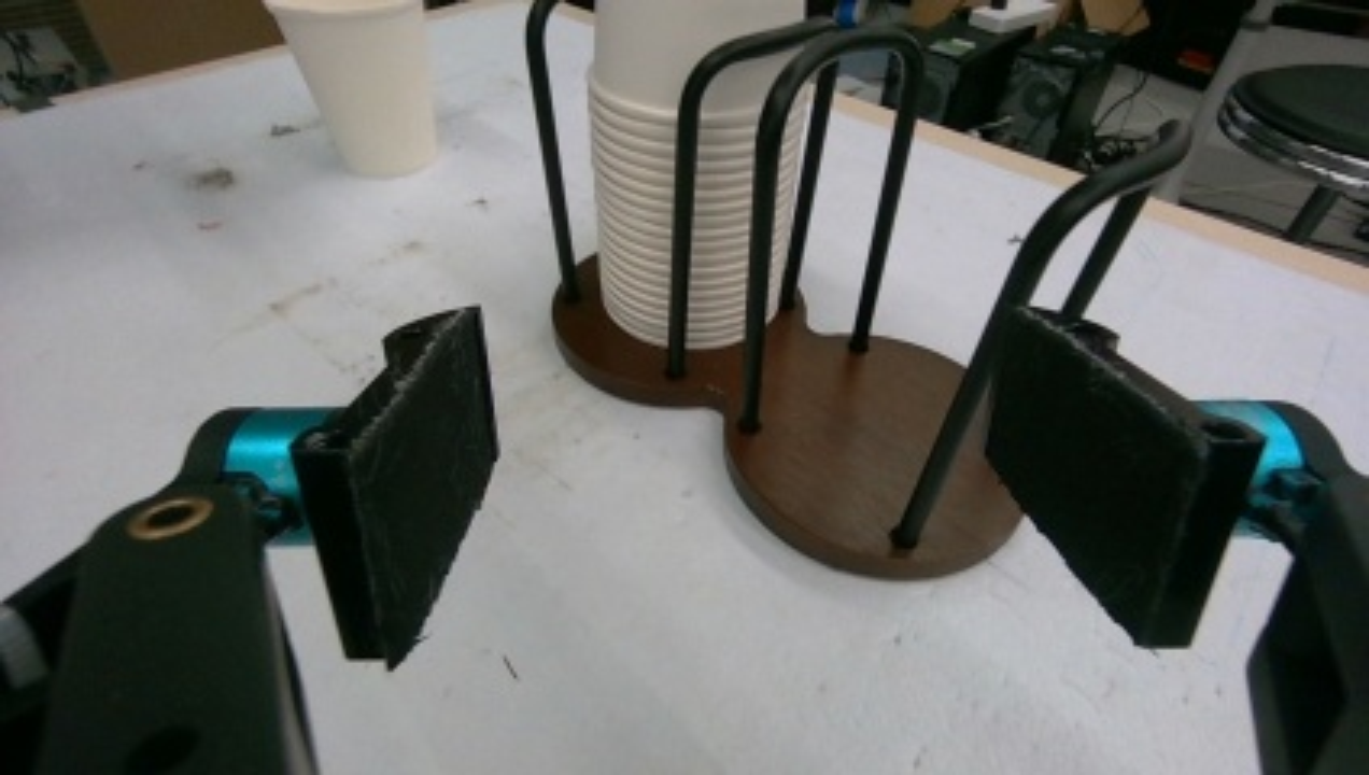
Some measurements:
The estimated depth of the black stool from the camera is 0.788 m.
